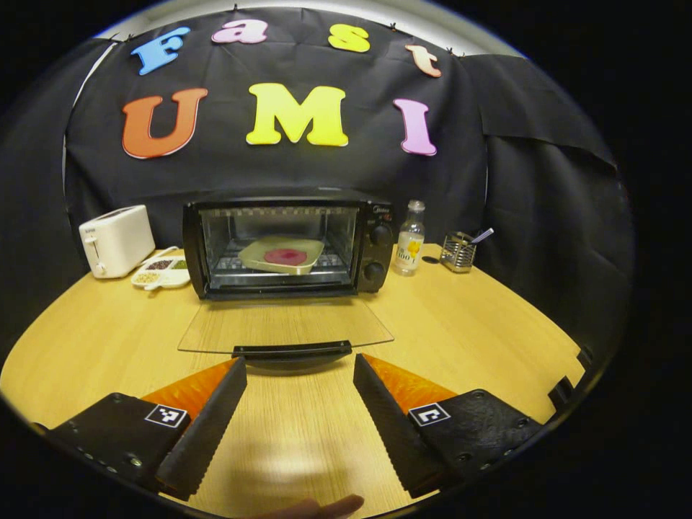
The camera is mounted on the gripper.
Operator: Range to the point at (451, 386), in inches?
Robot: 8.9in
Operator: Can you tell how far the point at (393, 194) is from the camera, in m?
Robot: 0.769m
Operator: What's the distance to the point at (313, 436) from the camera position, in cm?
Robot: 15.6cm
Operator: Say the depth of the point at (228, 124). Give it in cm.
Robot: 51.6cm
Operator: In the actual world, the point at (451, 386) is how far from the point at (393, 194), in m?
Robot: 0.694m
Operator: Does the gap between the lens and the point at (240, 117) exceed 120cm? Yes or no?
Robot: no
